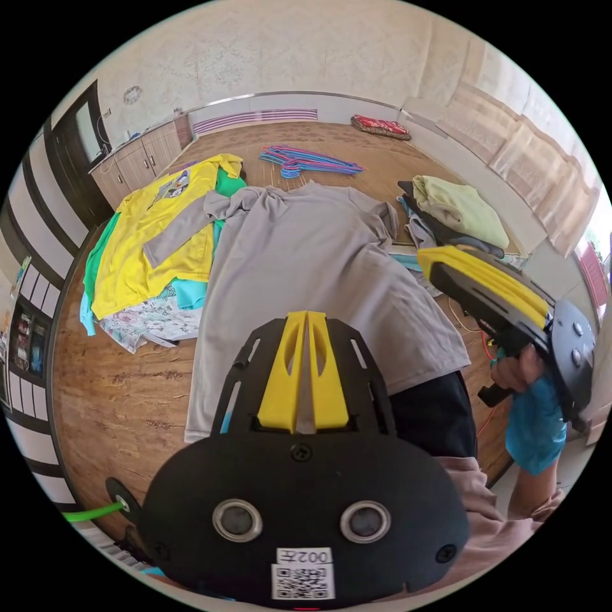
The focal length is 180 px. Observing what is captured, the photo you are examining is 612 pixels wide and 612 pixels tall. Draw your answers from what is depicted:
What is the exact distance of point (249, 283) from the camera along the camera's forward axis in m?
0.305

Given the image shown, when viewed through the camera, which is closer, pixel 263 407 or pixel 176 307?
pixel 263 407

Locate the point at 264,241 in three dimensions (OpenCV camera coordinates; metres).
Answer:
(-0.097, -0.150, 0.370)

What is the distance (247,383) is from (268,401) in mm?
14

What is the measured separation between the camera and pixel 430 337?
8.73 inches

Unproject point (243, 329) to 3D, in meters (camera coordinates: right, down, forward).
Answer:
(-0.099, 0.028, 0.260)

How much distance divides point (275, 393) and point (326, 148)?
1.203 metres

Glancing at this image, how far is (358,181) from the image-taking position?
592mm

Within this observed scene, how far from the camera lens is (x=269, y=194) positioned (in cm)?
42.8

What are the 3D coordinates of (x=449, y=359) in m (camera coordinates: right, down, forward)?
(0.198, 0.068, 0.201)

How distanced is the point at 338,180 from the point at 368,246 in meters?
0.417

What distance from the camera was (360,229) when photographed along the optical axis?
1.351 ft

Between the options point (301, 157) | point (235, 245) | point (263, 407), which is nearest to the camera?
point (263, 407)

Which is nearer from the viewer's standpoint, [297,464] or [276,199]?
[297,464]

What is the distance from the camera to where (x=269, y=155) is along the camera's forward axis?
636 millimetres

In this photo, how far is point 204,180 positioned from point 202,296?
0.409m

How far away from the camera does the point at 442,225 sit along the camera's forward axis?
1.216 ft

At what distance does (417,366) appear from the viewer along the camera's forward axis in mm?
208

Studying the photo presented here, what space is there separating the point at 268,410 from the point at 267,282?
0.903 ft

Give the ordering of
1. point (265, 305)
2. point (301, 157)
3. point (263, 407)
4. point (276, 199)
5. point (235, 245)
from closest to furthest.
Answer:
1. point (263, 407)
2. point (265, 305)
3. point (235, 245)
4. point (276, 199)
5. point (301, 157)

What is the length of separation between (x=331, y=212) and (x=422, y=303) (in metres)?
0.345

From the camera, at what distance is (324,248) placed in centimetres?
37.9

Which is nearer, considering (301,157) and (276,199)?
(276,199)
